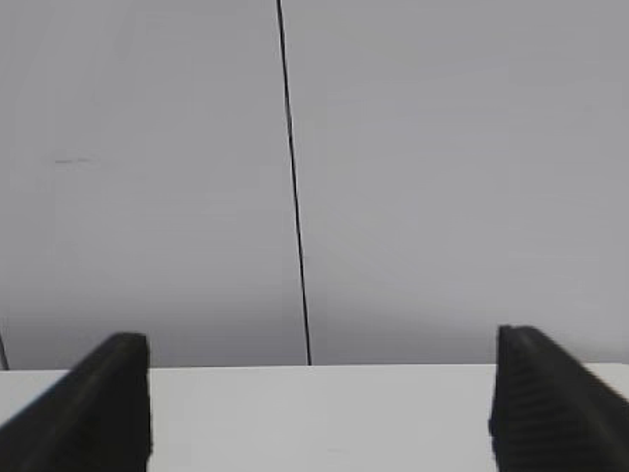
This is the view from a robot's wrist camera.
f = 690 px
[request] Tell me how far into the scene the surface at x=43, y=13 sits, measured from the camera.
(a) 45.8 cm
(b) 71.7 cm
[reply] (b) 71.7 cm
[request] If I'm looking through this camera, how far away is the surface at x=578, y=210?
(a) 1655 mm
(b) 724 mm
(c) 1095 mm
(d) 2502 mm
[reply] (b) 724 mm
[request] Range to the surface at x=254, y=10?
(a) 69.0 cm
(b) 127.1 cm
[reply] (a) 69.0 cm
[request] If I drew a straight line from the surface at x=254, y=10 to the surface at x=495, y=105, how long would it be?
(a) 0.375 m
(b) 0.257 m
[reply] (b) 0.257 m
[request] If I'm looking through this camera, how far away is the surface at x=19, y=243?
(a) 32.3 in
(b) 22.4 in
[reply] (a) 32.3 in
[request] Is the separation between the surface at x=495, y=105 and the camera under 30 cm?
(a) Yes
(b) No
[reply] (b) No
